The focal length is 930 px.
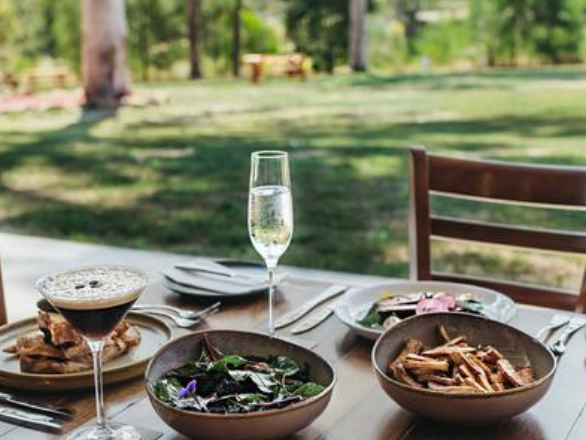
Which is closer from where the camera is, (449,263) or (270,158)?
(270,158)

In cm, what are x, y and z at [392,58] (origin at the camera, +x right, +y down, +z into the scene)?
(140, -226, 1307)

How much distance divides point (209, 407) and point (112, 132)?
723 cm

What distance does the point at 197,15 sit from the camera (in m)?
13.6

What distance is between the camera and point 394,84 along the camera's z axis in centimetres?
1082

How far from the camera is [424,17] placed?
49.2 feet

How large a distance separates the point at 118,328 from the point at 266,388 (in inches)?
12.8

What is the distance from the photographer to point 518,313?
1491 mm

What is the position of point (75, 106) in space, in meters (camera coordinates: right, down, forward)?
(-2.26, -1.18, 9.72)

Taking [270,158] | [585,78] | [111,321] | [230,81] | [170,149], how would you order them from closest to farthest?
[111,321]
[270,158]
[170,149]
[585,78]
[230,81]

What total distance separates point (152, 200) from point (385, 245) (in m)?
1.65

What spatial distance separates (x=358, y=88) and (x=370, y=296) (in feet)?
30.2

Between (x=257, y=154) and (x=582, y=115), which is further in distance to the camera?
(x=582, y=115)

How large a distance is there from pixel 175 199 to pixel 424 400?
455 cm

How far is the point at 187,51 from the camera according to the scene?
45.8 ft

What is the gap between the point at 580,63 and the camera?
461 inches

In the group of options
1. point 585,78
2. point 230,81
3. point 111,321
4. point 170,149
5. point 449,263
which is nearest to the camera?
point 111,321

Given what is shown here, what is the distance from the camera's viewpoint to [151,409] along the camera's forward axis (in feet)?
3.80

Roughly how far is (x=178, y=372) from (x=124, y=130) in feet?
23.5

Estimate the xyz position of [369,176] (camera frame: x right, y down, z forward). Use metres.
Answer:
(0.48, -0.27, 5.86)

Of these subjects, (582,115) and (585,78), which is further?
(585,78)

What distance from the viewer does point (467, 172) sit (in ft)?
6.53

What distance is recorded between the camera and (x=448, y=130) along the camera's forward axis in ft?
24.0
